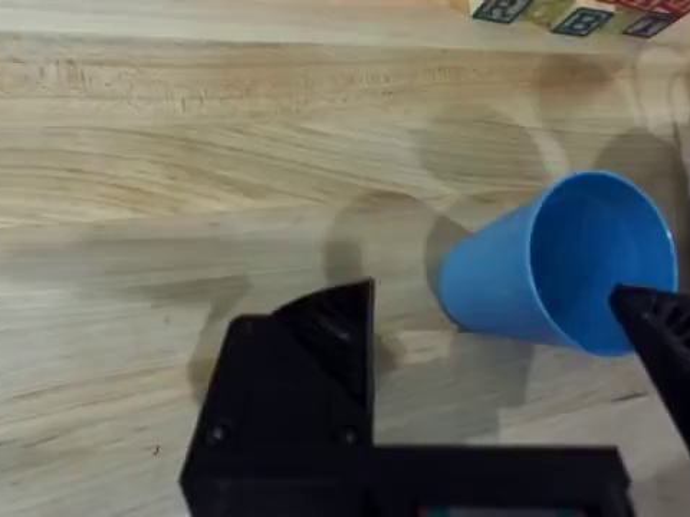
1. Which object has the greater depth, the point at 79,477 or the point at 249,85?
point at 249,85
2. Estimate how far from the lens the point at 568,428 is. Report lengths in meters. Leave out the unit.
0.302
3. Need the closer of the point at 577,241 and the point at 440,477 to the camera.
point at 440,477
4. what's the real distance the point at 79,477 to the point at 568,428
Report lengths in meters. Leave out the unit.
0.256
5. How far from the camera would you say the point at 55,247 is (meters)? Leave out the unit.
0.245
6. What's the as-the-crow-flies distance from the point at 55,247 to the point at 577,241 (meters)? Leave out the unit.
0.248
7. what depth is the point at 499,323 at
Report lengths in meters. Leave out the unit.
0.240
8. Tell me how far it is between the point at 440,477 and the point at 249,85. Report lengths in meters. Leave out the unit.
0.241
